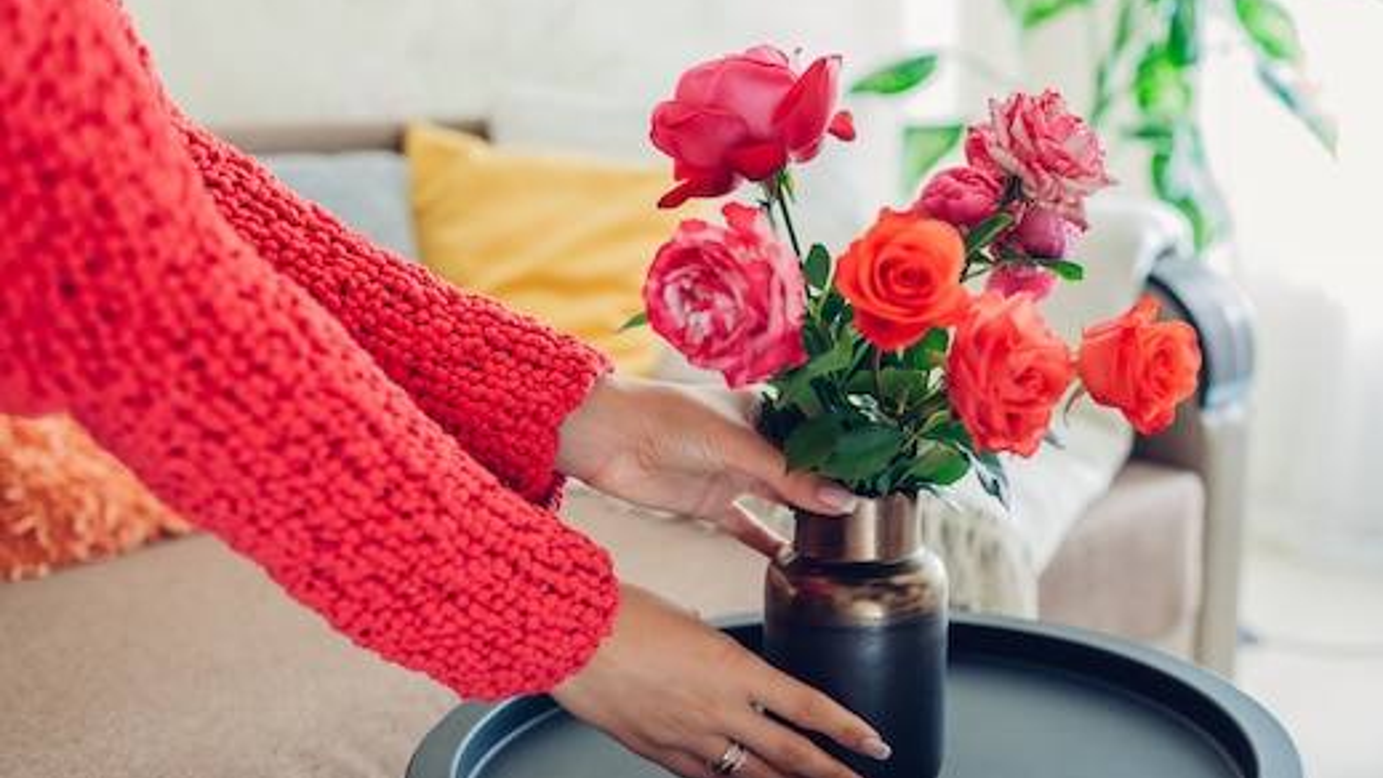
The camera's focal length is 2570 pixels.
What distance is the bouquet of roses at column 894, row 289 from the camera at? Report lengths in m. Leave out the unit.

1.36

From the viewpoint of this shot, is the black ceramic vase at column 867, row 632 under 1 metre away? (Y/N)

N

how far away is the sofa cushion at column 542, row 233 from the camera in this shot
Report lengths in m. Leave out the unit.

2.35

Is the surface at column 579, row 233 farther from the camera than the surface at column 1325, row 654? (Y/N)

N

